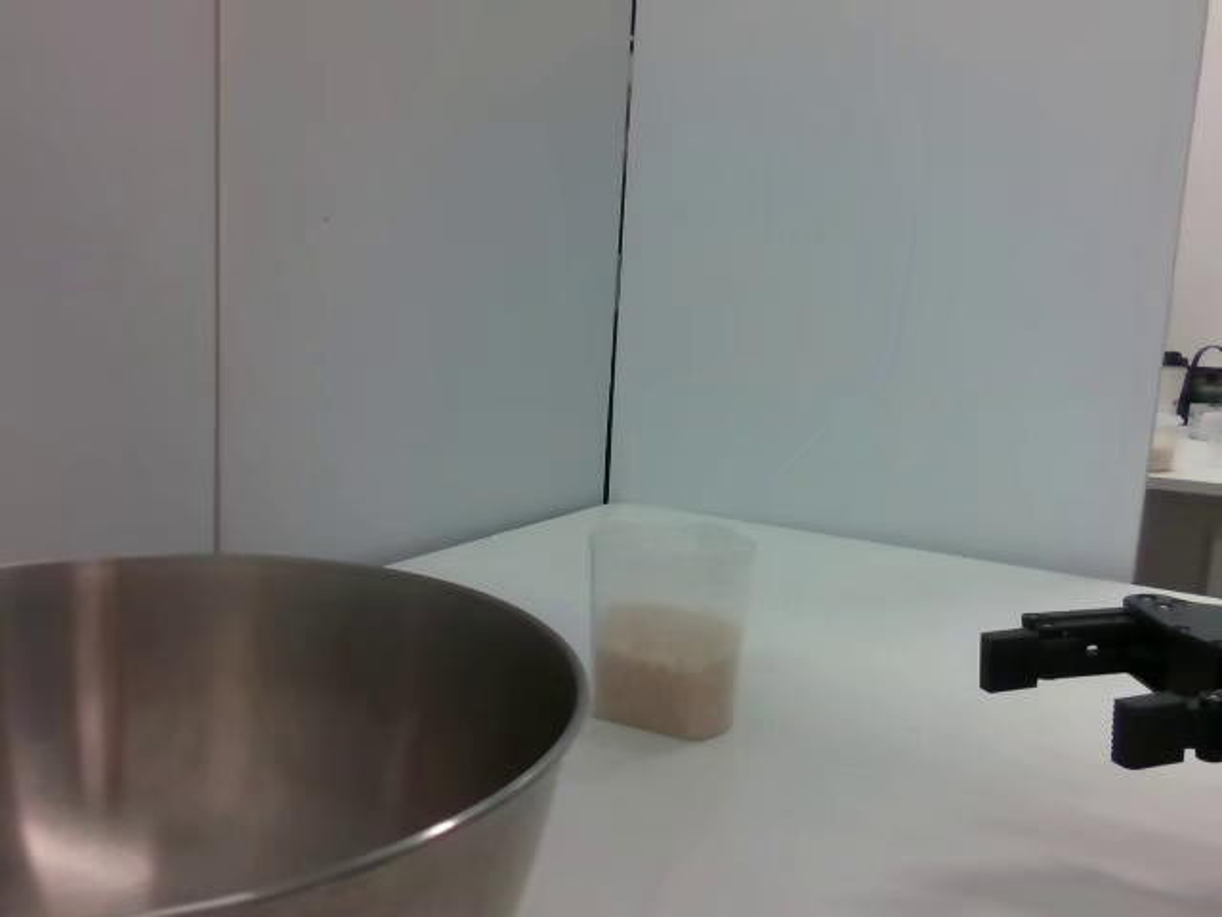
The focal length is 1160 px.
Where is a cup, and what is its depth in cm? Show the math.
Pixel: (673, 583)
Opposite edges: (594, 630), (741, 633)
Apparent size = √((741 − 594)² + (633 − 630)²) = 147 px
Real size ≈ 6.1 cm
Depth = focal length × real size / apparent size = 1160 × 6.1 / 147 = 48.1 cm
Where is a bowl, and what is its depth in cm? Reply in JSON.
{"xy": [243, 736], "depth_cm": 36.8}
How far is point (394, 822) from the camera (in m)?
0.350
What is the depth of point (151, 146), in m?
0.549
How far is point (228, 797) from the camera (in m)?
0.360
